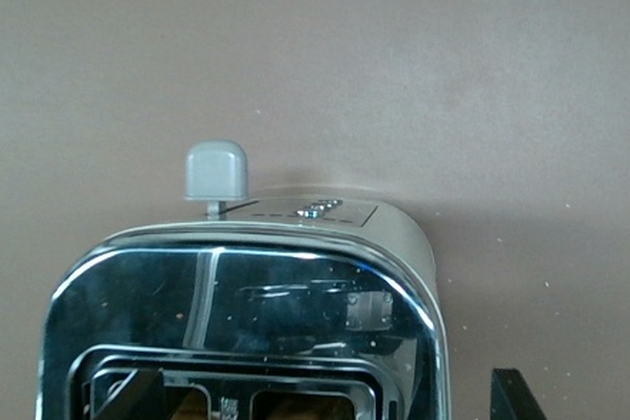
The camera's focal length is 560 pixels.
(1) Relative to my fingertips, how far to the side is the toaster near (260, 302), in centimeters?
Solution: left 2.5 cm
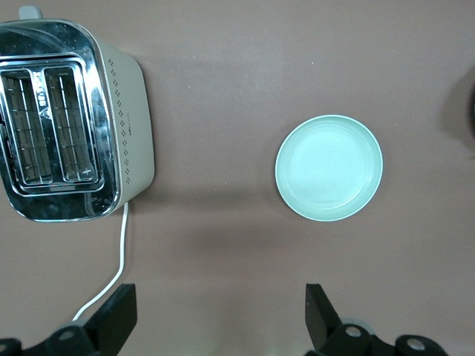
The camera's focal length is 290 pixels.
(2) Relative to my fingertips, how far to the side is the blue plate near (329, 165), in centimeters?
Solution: right 17.9 cm
